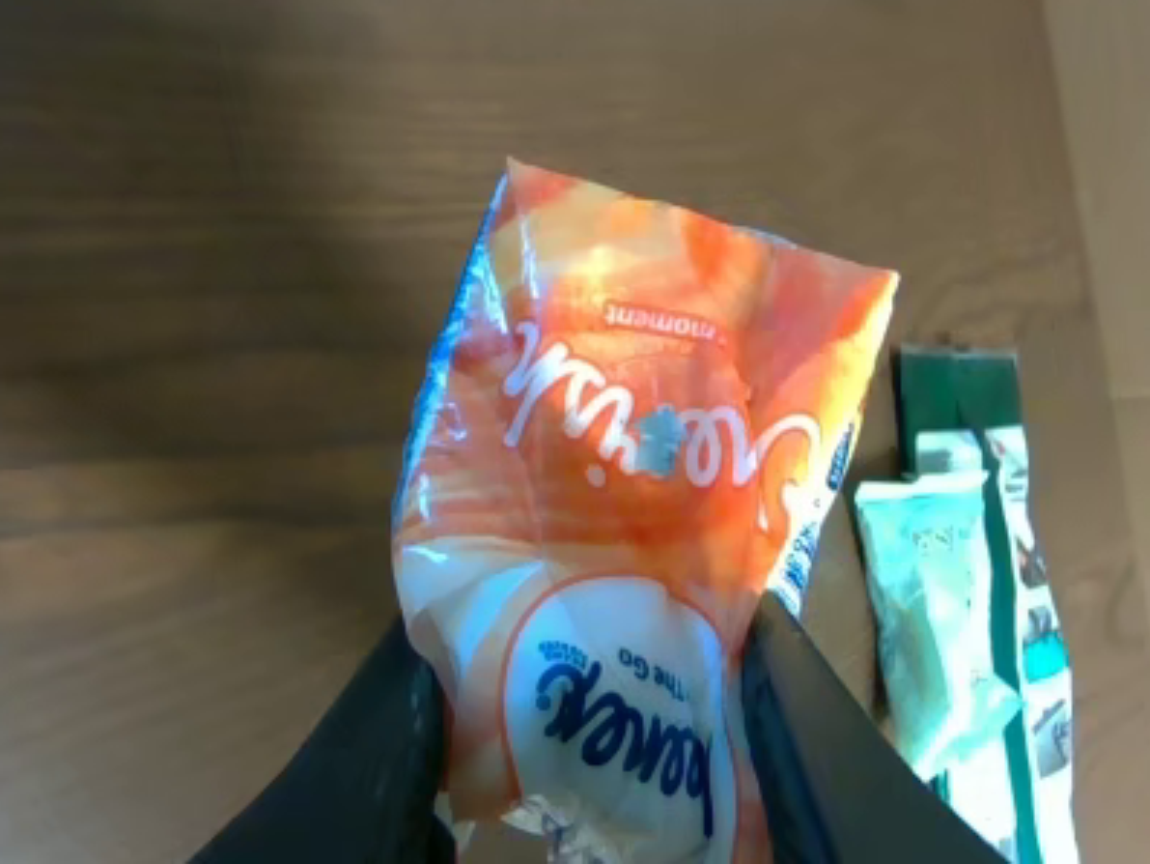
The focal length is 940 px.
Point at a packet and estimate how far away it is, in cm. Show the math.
Location: (635, 410)
Opposite edges: (399, 479), (806, 571)
Span in pixels = sqrt((806 - 399)^2 + (571 - 479)^2) = 417 px
Actual span: about 4.1 cm
Depth = focal length * actual span / span in pixels = 940 * 4.1 / 417 = 9.2 cm
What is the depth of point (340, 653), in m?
0.236
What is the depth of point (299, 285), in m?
0.241
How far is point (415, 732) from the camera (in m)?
0.069
